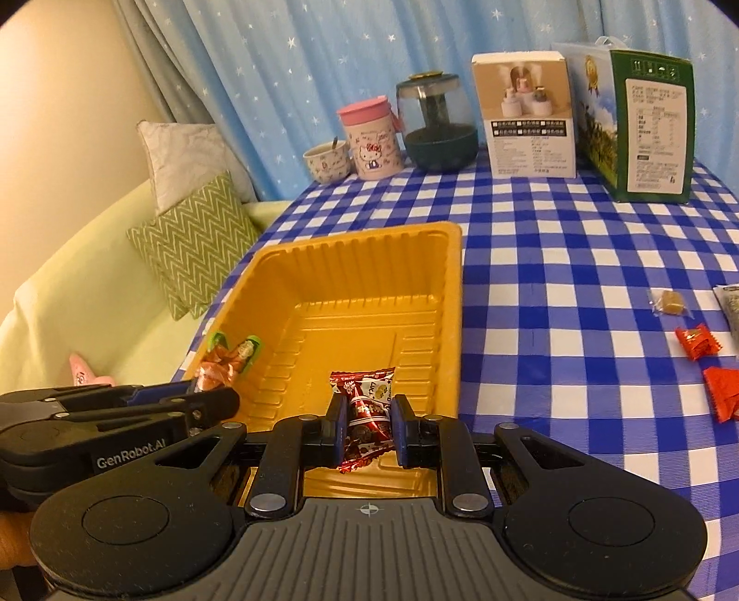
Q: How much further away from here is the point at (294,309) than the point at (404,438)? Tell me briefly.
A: by 275mm
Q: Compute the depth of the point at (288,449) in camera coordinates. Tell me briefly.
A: The point at (288,449) sits about 77mm away.
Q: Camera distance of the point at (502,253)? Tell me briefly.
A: Estimated at 339mm.
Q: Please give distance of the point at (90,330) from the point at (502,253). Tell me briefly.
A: My estimate is 1261mm.
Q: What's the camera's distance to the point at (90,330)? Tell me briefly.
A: The depth is 920mm.
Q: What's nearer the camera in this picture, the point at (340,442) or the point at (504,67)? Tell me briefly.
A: The point at (340,442) sits closer.
